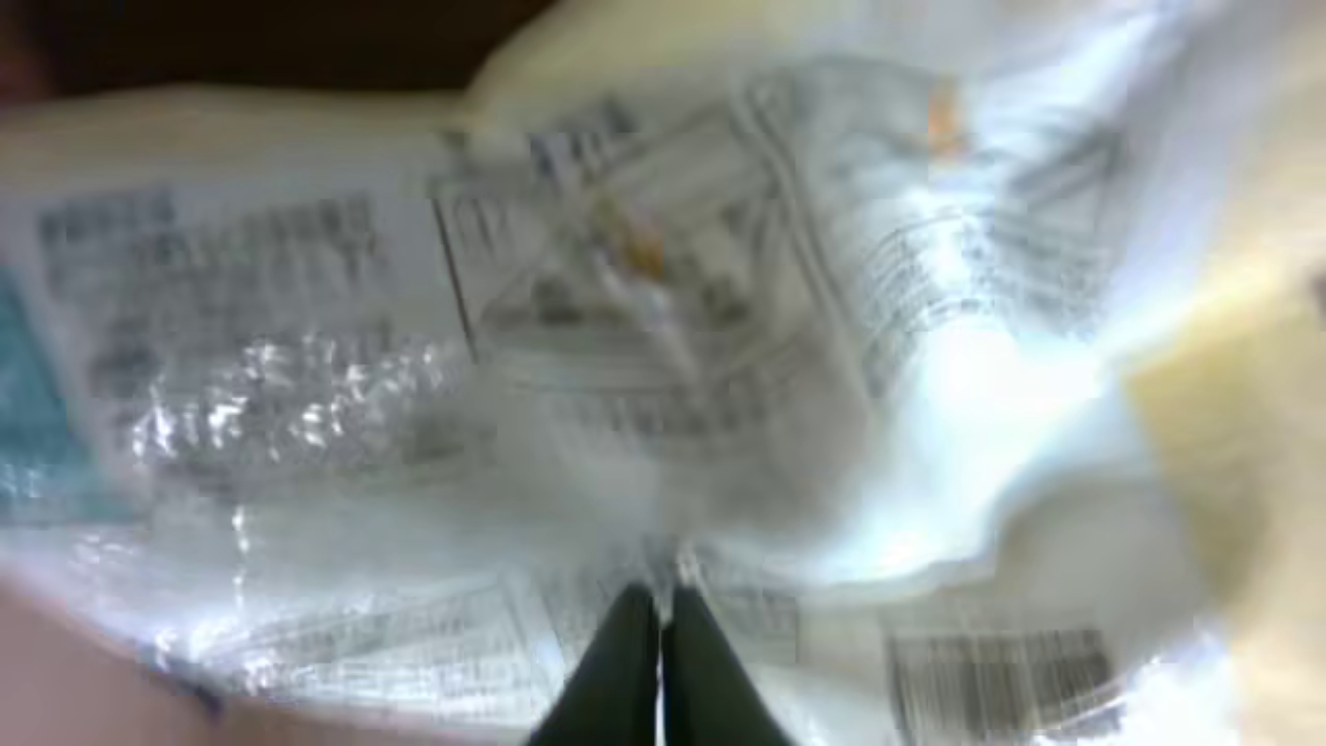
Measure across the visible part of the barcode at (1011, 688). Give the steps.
Real span ≈ 3.6 cm
Opposite edges: (892, 694), (1115, 683)
Span in pixels = √((1115 − 892)² + (694 − 683)²) = 223 px
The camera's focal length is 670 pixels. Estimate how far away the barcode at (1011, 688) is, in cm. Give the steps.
Distance from the camera = focal length × real span ÷ span in pixels = 670 × 3.6 ÷ 223 = 10.8 cm
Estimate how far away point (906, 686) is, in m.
0.12
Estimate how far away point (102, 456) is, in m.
0.11
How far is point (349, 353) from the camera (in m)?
0.11
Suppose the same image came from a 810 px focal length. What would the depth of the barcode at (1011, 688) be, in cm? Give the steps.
Distance from the camera = focal length × real span ÷ span in pixels = 810 × 3.6 ÷ 223 = 13.1 cm
